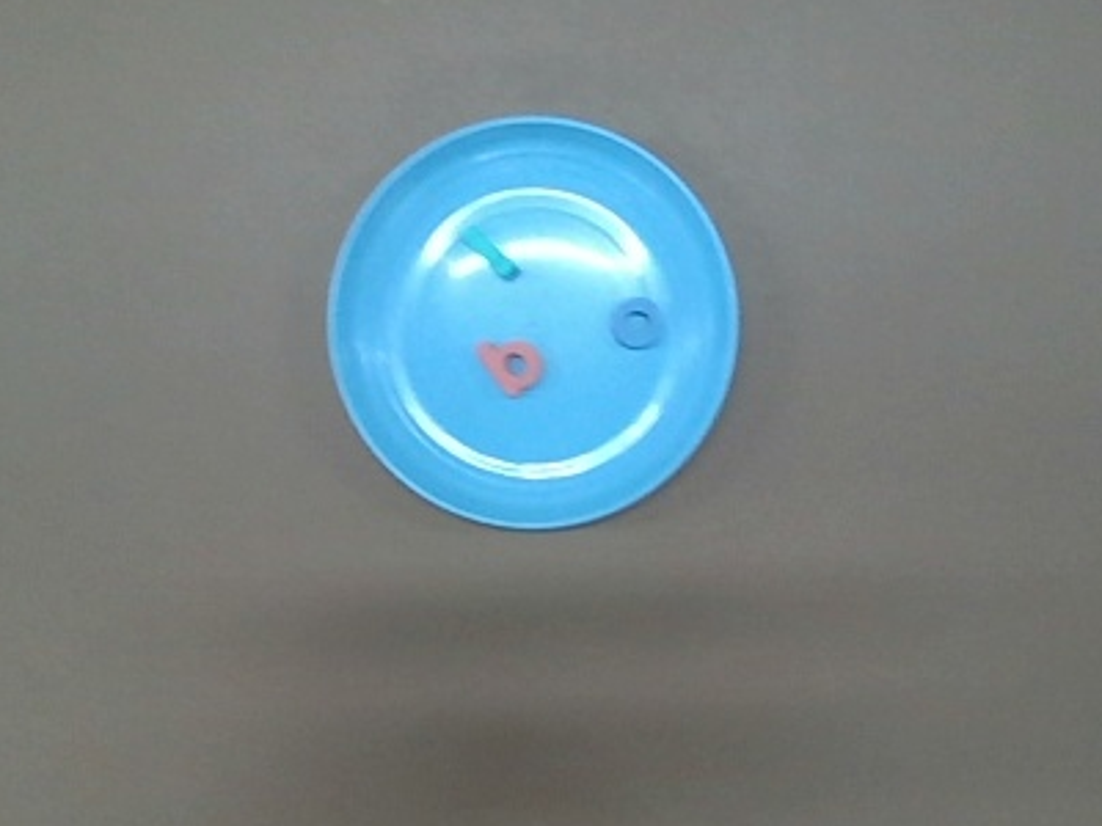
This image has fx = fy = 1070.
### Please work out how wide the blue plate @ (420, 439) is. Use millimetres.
about 198 millimetres

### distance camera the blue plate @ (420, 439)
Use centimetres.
about 54 centimetres

